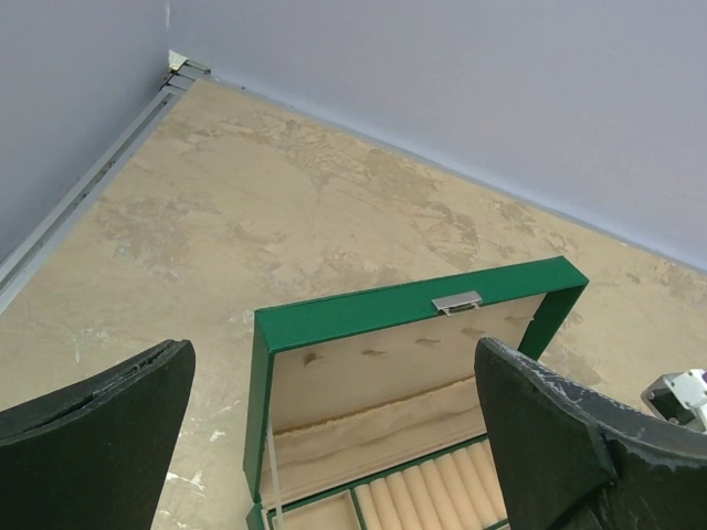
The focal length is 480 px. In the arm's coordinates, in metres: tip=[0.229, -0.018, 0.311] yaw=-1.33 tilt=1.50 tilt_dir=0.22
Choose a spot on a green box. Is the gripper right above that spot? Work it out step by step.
Green box: at (361, 380)
Spot straight below the gripper: (241, 523)
Gap right in the picture ~ 0.060 m
Gap up in the picture ~ 0.071 m
Picture right, in the arm's axes = (cos(yaw), sin(yaw)) = (cos(-1.33), sin(-1.33)) = (0.238, -0.971)
Picture up, in the arm's axes = (-sin(yaw), cos(yaw)) = (0.971, 0.238)
Move = gap right * picture right + gap up * picture up = 0.060 * (0.238, -0.971) + 0.071 * (0.971, 0.238) = (0.083, -0.041) m
New position = tip + move = (0.229, -0.018) + (0.083, -0.041) = (0.312, -0.059) m
Length of the move = sqrt(0.083**2 + (-0.041)**2) = 0.093 m
Lined up (within 0.02 m)? 0.093 >= 0.02, so no
